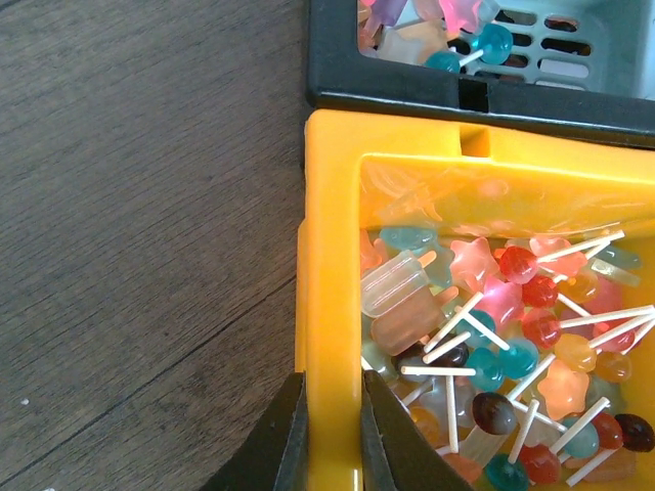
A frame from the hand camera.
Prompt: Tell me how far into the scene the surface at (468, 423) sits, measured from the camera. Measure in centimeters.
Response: About 14.3 centimeters from the camera.

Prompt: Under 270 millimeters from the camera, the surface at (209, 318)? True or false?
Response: true

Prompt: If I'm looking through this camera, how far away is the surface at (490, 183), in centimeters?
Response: About 9.7 centimeters from the camera.

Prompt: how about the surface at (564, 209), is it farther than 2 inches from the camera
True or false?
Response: true

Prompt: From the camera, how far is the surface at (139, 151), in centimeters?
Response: About 14.3 centimeters from the camera.

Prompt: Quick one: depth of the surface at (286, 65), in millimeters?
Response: It's 160 millimeters away.

